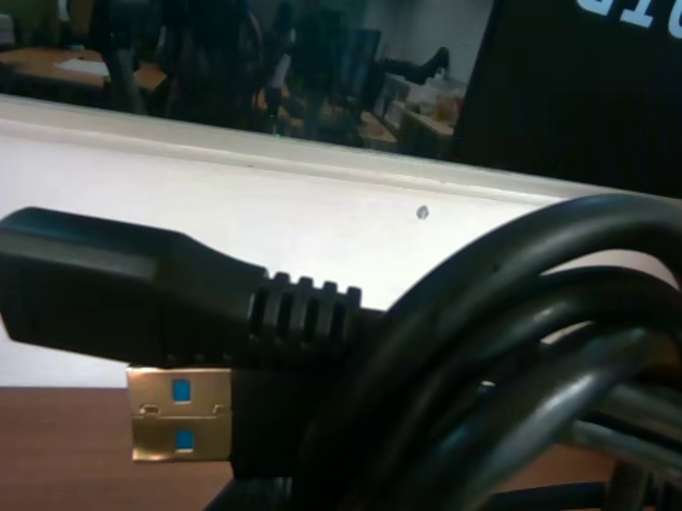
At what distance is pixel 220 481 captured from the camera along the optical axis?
1.899 ft

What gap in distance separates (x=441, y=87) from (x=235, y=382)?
0.600m

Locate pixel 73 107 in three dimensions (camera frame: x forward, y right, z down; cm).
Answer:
(51.7, -30.8, -17.1)

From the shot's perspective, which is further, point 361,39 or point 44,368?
point 44,368

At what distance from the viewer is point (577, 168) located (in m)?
0.725

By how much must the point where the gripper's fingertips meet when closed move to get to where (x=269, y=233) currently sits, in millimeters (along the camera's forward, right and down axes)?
(509, -91, -63)

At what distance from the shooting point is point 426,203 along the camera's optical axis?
2.086 feet

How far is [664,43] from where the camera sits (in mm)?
654

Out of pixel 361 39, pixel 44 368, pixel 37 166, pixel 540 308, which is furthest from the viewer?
pixel 44 368

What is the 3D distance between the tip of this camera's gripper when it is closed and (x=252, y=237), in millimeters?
521

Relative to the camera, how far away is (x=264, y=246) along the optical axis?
610mm

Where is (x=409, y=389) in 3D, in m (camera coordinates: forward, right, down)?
(0.078, 0.011, 0.023)

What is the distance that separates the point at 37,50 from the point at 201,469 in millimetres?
536

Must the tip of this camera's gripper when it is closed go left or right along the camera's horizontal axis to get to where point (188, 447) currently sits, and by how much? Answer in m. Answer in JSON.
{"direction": "left", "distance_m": 0.028}

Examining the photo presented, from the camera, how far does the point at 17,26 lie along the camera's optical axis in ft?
1.601

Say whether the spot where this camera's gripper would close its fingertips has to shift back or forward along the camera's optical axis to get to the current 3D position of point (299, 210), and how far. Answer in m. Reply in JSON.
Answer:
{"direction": "forward", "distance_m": 0.503}

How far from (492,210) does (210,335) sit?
2.078 feet

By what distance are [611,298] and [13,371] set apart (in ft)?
2.449

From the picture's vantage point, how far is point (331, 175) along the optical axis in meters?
0.587

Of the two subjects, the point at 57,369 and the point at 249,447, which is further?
the point at 57,369

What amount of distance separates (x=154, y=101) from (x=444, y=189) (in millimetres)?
388

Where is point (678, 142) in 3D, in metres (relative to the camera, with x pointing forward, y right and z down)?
(0.747, 0.540, -0.181)

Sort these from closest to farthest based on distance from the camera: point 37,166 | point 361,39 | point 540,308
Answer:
point 540,308, point 37,166, point 361,39

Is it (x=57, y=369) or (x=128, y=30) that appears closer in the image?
(x=128, y=30)

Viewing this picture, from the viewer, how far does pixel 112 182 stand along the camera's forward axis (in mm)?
527

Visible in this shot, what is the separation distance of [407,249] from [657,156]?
45.0 cm

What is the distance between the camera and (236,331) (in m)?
0.086
